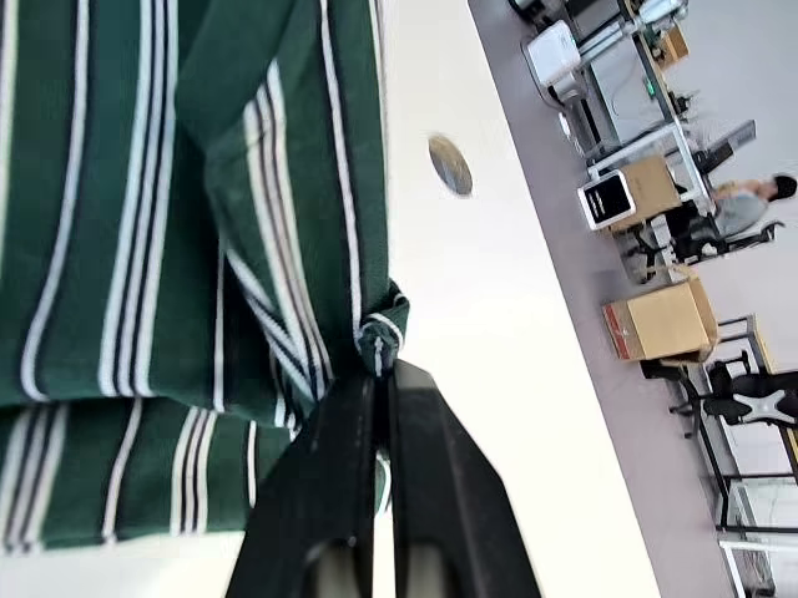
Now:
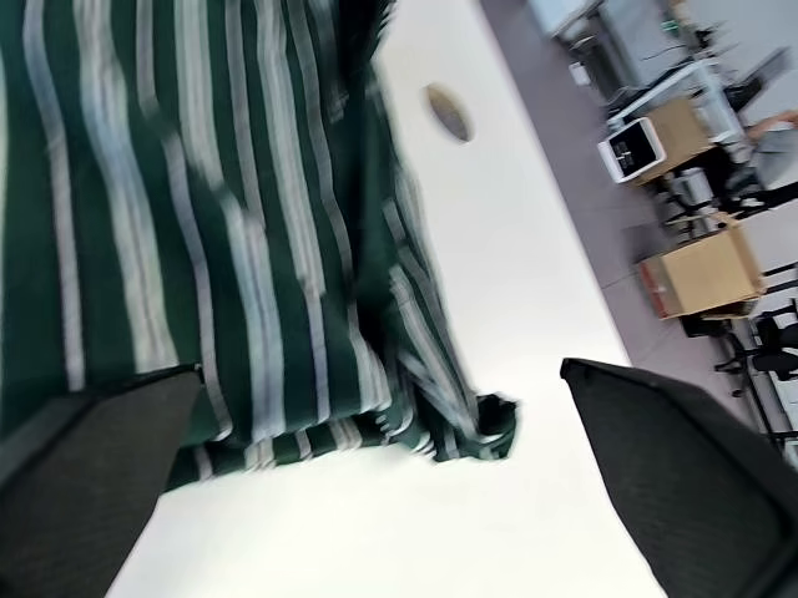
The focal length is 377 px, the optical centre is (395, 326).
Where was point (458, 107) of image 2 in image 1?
[458, 164]
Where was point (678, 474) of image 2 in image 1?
on the gripper
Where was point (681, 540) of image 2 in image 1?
on the gripper
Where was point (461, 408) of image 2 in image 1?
moved
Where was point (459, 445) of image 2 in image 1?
moved
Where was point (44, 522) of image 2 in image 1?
on the gripper
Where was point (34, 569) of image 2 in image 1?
on the gripper
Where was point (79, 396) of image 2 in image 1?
on the gripper
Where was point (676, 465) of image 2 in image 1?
on the gripper
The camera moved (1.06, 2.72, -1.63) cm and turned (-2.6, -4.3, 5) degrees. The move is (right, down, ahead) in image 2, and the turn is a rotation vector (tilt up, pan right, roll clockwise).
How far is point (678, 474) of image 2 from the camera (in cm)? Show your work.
In image 1: it moves with the camera, so can't triangulate
Estimated depth ≈ 6.0 cm
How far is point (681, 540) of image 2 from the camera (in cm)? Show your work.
In image 1: it moves with the camera, so can't triangulate
Estimated depth ≈ 6.0 cm
